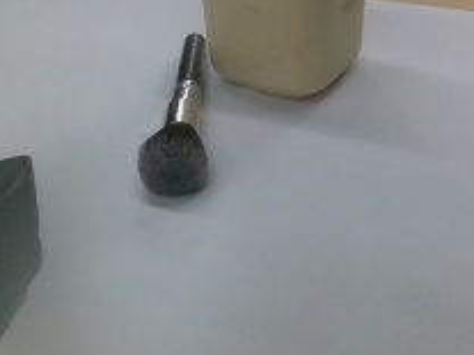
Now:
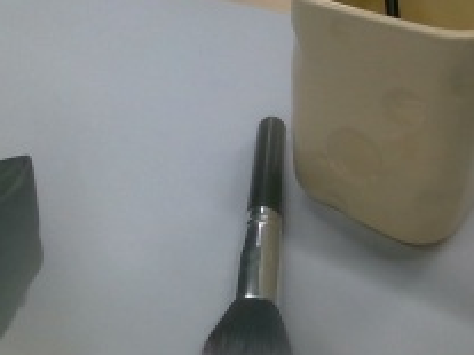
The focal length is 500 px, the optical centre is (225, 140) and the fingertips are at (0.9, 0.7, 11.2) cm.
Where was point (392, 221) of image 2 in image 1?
[282, 79]
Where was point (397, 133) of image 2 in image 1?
out of view
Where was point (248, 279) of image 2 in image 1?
[175, 113]
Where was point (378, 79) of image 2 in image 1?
out of view
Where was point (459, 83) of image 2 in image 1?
out of view
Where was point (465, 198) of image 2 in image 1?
[333, 55]
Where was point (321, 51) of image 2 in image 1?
out of view
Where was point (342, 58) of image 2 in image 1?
out of view
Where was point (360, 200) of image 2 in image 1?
[258, 67]
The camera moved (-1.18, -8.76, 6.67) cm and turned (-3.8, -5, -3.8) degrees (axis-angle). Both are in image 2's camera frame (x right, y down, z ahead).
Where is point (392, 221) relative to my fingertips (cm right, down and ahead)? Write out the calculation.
Same point in image 1: (282, 79)
Lens distortion: small
With the camera's turn undone = (282, 79) rotated by (3.8, 5, 3.8) degrees = (333, 49)
Parallax in y = 49 - 221 = -172 px
Pixels from centre = 49 - 140 = -91 px
Depth = (focal length · move down - pixels from centre · move ahead) / parallax = (500 · (-8.76) - (-91) · 6.67) / (-172) = (-4380 - (-606.97)) / (-172) = -3773.03 / (-172) = 21.9 cm
Right of the camera = (x - centre x) · depth / focal length = (392 - 225) · 21.9 / 500 = 7.3 cm
Down from the camera = (y - centre y) · depth / focal length = (221 - 140) · 21.9 / 500 = 3.5 cm
From the fingertips = (right, down, depth) - fingertips = (7.3, 3.5, 21.9) - (0.9, 0.7, 11.2) = (6.4, 2.8, 10.7) cm
Between the fingers? no
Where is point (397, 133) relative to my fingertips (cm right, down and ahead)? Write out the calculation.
Same point in image 1: out of view, so can't triangulate
Estimated depth ≈ 18.8 cm
Right of the camera = (x - centre x) · depth / focal length = (397 - 225) · 18.8 / 500 = 6.5 cm
Down from the camera = (y - centre y) · depth / focal length = (133 - 140) · 18.8 / 500 = -0.3 cm
From the fingertips = (right, down, depth) - fingertips = (6.5, -0.3, 18.8) - (0.9, 0.7, 11.2) = (5.6, -1.0, 7.6) cm
Between the fingers? no
